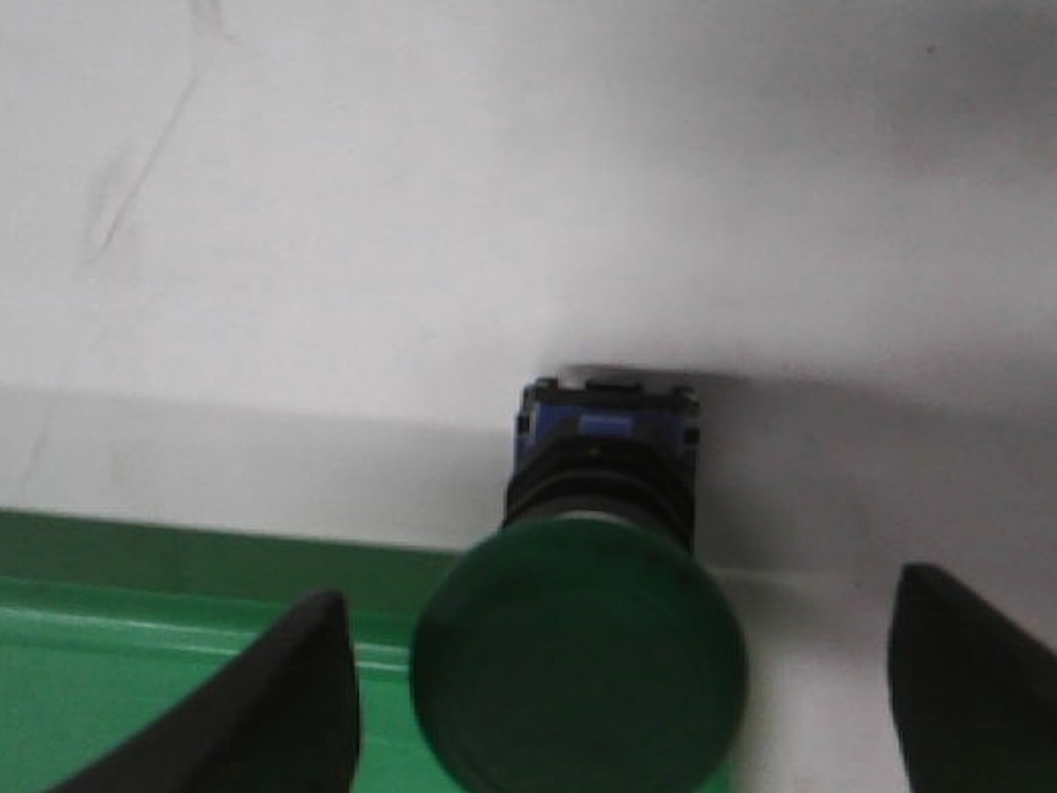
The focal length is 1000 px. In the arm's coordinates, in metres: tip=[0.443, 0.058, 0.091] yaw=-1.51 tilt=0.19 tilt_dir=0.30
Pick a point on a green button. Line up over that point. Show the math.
Green button: at (581, 650)
Where the gripper would land: (637, 656)
Gap right in the image: about -0.006 m
Gap up in the image: about 0.002 m
Image right, in the arm's axes = (cos(yaw), sin(yaw)) = (cos(-1.51), sin(-1.51)) = (0.061, -0.998)
Image up, in the arm's axes = (-sin(yaw), cos(yaw)) = (0.998, 0.061)
Move = gap right * image right + gap up * image up = -0.006 * (0.061, -0.998) + 0.002 * (0.998, 0.061) = (0.002, 0.006) m
Goal = tip + move = (0.443, 0.058) + (0.002, 0.006) = (0.445, 0.064) m
Length of the move = sqrt(0.002^2 + 0.006^2) = 0.006 m
Already lined up (within 0.02 m)? 0.006 < 0.02, so yes
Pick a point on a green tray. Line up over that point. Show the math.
Green tray: at (102, 619)
Where the gripper would land: (637, 656)
Gap right in the image: about -0.091 m
Gap up in the image: about -0.012 m (as if seen from straight overhead; perspective puts the point's pixel above the landing spot)
Image right, in the arm's axes = (cos(yaw), sin(yaw)) = (cos(-1.51), sin(-1.51)) = (0.061, -0.998)
Image up, in the arm's axes = (-sin(yaw), cos(yaw)) = (0.998, 0.061)
Move = gap right * image right + gap up * image up = -0.091 * (0.061, -0.998) + (-0.012) * (0.998, 0.061) = (-0.018, 0.090) m
Goal = tip + move = (0.443, 0.058) + (-0.018, 0.090) = (0.425, 0.148) m
Length of the move = sqrt((-0.018)^2 + 0.090^2) = 0.092 m
Already lined up (within 0.02 m)? 0.092 >= 0.02, so no
